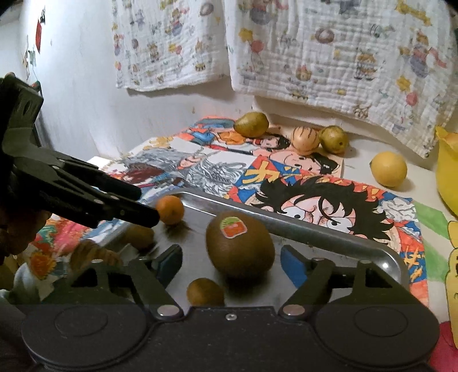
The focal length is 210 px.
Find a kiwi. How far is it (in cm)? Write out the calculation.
Pixel: (240, 249)
Opposite edges: (206, 245), (273, 245)
Size in the image = 273 − 206 = 67 px
Real size ≈ 5.5 cm
Depth = focal length × real size / size in the image = 210 × 5.5 / 67 = 17.2 cm
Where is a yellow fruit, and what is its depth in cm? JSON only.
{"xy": [388, 167], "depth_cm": 25.3}
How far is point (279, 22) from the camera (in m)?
0.29
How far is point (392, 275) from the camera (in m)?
0.15
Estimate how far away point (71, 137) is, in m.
1.21
